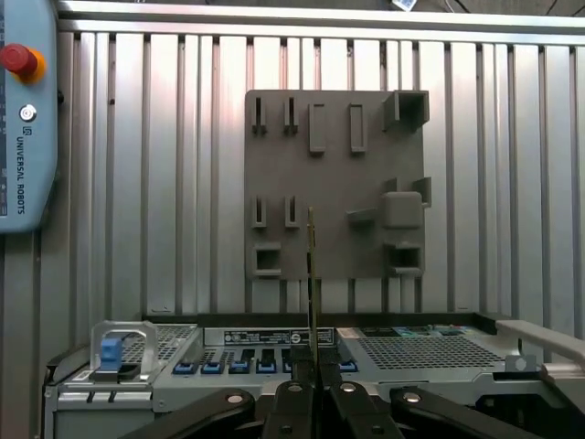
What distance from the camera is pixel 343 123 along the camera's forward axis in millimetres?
417

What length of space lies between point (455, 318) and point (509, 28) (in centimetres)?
36.1

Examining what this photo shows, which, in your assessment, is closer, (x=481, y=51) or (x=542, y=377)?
(x=542, y=377)

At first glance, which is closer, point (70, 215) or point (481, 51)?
point (70, 215)

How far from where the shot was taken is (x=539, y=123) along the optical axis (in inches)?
17.30

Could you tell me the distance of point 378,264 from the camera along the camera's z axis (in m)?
0.417

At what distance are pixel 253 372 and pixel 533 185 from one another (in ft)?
1.296

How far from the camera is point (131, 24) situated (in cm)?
41.7

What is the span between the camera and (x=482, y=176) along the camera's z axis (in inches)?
17.14

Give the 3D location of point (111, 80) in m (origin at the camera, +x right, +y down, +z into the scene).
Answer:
(-0.210, -0.169, 0.420)

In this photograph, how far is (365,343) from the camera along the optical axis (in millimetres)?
340

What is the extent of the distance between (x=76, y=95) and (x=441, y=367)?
0.468m

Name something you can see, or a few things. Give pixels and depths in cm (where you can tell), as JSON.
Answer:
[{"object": "holder plate", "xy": [338, 183], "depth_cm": 41.6}, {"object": "ram", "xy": [312, 264]}, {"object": "teach pendant", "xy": [23, 118], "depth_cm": 36.7}]

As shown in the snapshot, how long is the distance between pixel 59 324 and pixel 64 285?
0.141ft

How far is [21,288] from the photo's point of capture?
399 millimetres

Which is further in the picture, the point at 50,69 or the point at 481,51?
the point at 481,51

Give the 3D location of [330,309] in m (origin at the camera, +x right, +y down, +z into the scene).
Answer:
(0.045, 0.098, 0.418)

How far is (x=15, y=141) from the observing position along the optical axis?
36.8cm
